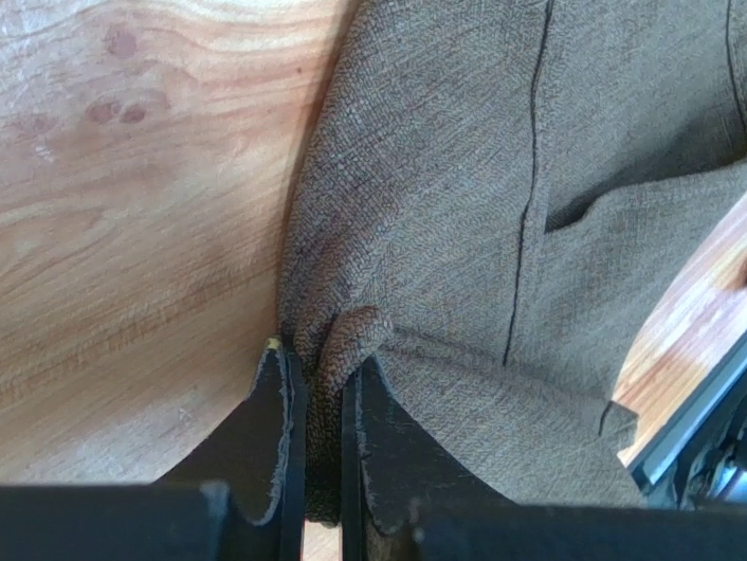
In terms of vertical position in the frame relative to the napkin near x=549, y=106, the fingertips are further down.
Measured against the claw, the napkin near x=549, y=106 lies right.
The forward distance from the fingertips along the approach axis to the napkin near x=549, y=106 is 3.2 inches.
